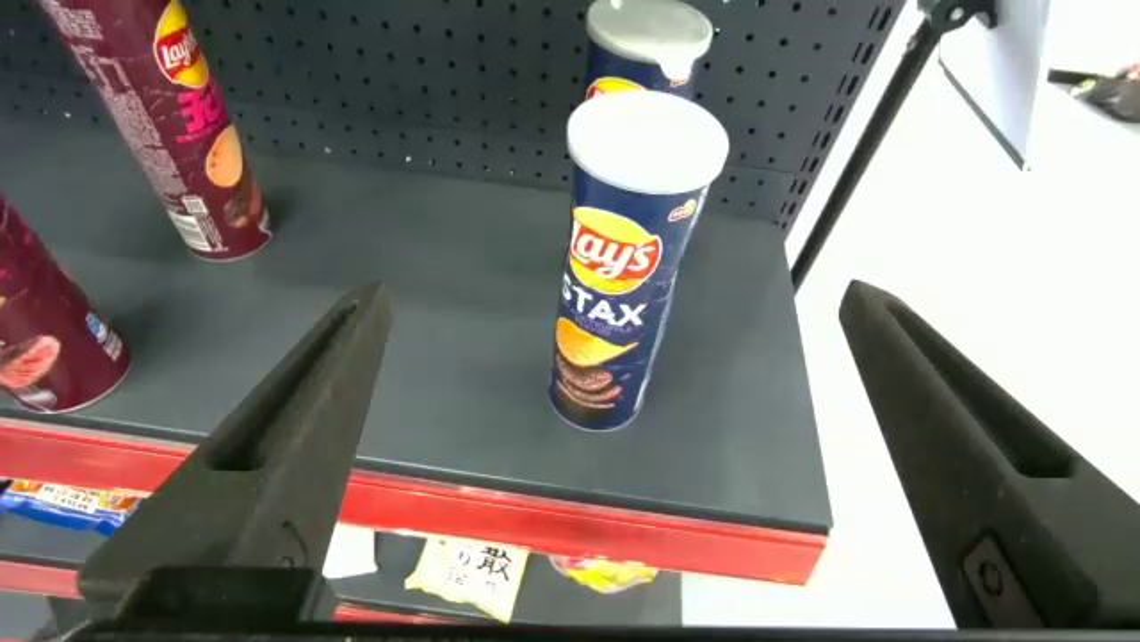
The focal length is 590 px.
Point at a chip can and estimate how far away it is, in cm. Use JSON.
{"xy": [129, 36], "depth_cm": 32.1}
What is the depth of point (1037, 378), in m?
1.733
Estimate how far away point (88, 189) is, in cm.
50.0
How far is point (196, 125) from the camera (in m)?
0.376
